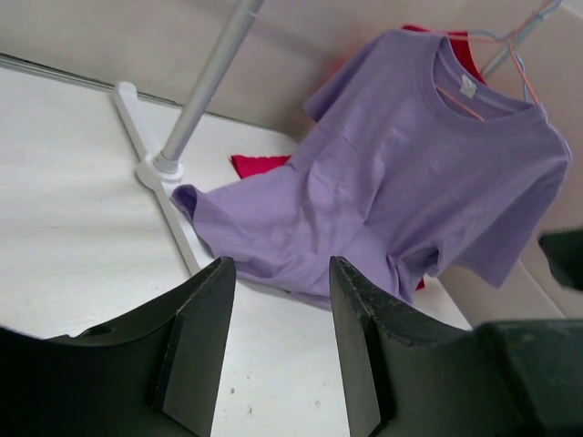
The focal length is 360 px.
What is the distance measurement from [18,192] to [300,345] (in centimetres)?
36.3

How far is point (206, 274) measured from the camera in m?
0.119

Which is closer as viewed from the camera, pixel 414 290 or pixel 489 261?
pixel 489 261

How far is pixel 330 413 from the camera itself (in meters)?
0.414

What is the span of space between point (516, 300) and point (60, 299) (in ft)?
2.602

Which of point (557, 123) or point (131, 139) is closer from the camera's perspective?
point (131, 139)

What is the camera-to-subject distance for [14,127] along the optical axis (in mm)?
425

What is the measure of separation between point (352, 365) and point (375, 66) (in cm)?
68.8

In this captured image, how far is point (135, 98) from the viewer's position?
56.1cm

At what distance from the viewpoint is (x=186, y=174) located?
545 mm

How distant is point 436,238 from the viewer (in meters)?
0.605

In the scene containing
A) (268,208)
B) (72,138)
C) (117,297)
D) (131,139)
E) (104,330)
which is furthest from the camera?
(268,208)

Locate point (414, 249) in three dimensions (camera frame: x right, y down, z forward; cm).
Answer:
(21.1, 4.6, 62.2)

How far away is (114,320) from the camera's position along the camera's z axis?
0.269 ft

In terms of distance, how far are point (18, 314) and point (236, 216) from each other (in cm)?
29.1

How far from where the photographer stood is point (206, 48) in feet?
2.078

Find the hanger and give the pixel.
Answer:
(461, 106)

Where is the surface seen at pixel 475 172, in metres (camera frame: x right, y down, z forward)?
(0.305, -0.086, 0.597)
